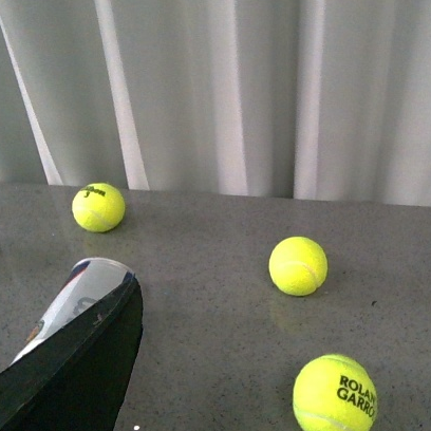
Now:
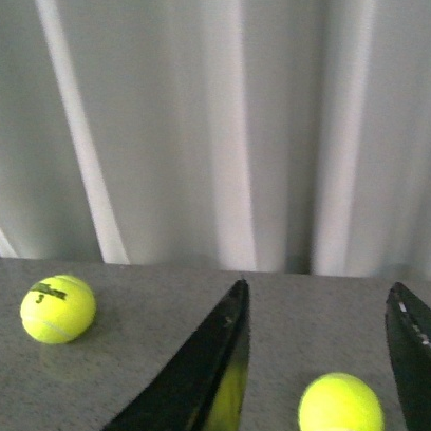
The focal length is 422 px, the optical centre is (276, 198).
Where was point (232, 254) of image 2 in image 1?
[229, 180]
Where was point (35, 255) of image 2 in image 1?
[76, 182]
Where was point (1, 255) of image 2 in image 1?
[50, 182]
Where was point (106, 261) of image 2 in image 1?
[130, 187]
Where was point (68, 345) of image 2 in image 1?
[104, 234]
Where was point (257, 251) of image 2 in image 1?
[248, 176]
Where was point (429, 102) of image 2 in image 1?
[374, 57]
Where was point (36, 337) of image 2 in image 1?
[83, 224]
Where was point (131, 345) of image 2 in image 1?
[151, 235]
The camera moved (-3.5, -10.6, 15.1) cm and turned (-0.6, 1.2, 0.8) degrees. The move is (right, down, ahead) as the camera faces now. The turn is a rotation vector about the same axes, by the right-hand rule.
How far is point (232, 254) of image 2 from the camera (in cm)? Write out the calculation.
Match in image 1: (229, 180)
Lens distortion: small
Corrected for the turn = (229, 180) rotated by (0.6, -1.2, -0.8) degrees = (220, 176)
Disparity in y = 176 - 254 = -78 px
Pixels from centre = 176 - 198 = -22 px
Depth = (focal length * move down - pixels from centre * move ahead) / disparity = (422 * (-10.6) - (-22) * 15.1) / (-78) = (-4473.2 - (-332.2)) / (-78) = -4141 / (-78) = 53.1 cm
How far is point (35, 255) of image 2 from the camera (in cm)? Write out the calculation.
Match in image 1: (76, 182)
Lens distortion: small
Corrected for the turn = (76, 182) rotated by (0.6, -1.2, -0.8) degrees = (65, 180)
Disparity in y = 180 - 255 = -75 px
Pixels from centre = 180 - 198 = -18 px
Depth = (focal length * move down - pixels from centre * move ahead) / disparity = (422 * (-10.6) - (-18) * 15.1) / (-75) = (-4473.2 - (-271.8)) / (-75) = -4201.4 / (-75) = 56.0 cm
